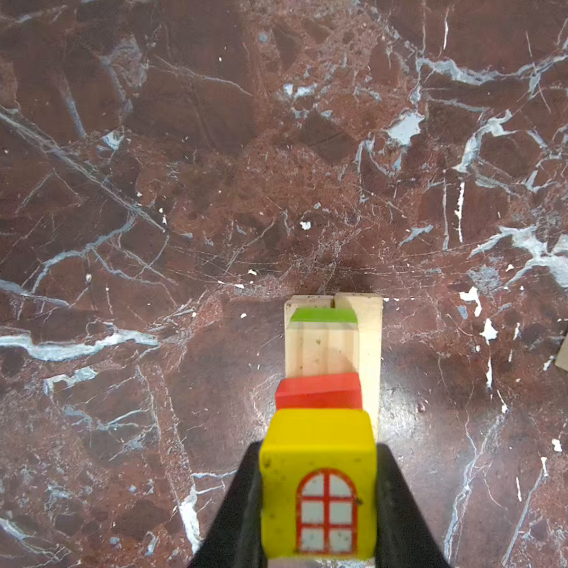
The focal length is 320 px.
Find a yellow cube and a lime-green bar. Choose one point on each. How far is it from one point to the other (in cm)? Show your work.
Yellow cube: at (316, 458), depth ≈ 7.8 cm
Lime-green bar: at (307, 314), depth ≈ 13.9 cm
Gap in the image plane ≈ 2.8 cm
Depth gap = 13.9 - 7.8 = 6.1 cm
Straight-line distance = sqrt(gap in the image plane^2 + depth gap^2) = sqrt(2.8^2 + 6.1^2) = 6.7 cm
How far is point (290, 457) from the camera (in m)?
0.078
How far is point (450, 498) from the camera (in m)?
0.206
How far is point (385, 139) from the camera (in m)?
0.187
